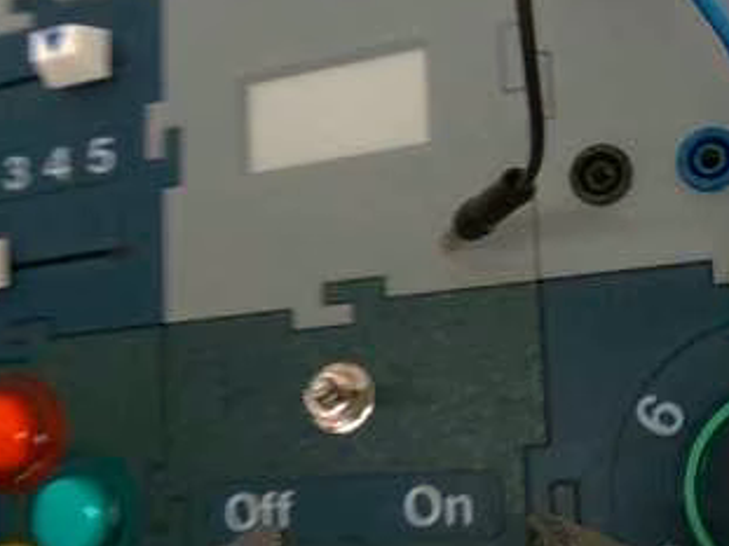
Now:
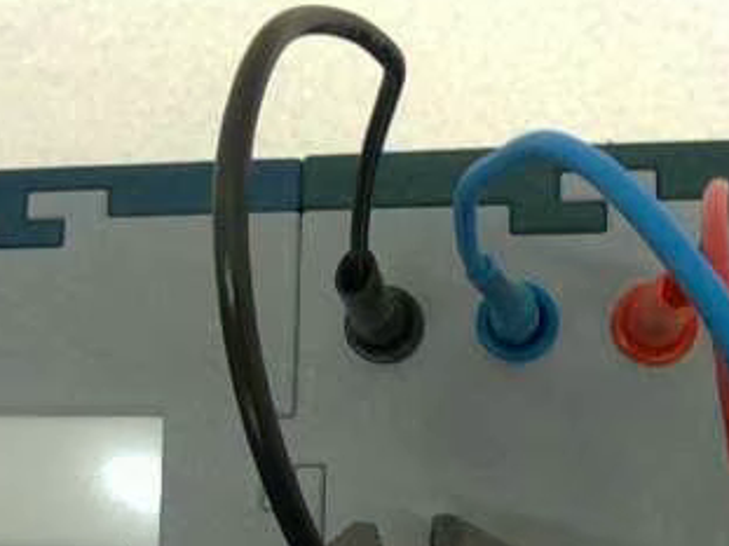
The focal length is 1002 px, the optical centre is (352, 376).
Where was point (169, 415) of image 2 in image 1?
[428, 45]
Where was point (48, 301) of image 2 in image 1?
out of view
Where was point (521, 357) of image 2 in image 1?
out of view
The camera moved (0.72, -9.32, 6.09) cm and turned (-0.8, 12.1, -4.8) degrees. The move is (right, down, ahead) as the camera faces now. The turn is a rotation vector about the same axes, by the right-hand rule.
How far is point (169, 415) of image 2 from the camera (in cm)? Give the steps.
Match in image 1: (428, 45)
Lens distortion: small
With the camera's turn undone = (428, 45) rotated by (0.8, -12.1, 4.8) degrees = (244, 27)
Shift in y = 27 - 415 = -388 px
Pixels from centre = 27 - 376 = -349 px
Depth = (focal length * move down - pixels from centre * move ahead) / shift = (1002 * (-9.32) - (-349) * 6.09) / (-388) = (-9338.64 - (-2125.41)) / (-388) = -7213.23 / (-388) = 18.6 cm
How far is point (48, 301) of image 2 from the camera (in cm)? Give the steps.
Match in image 1: out of view, so can't triangulate
Depth by eye ~ 19.0 cm
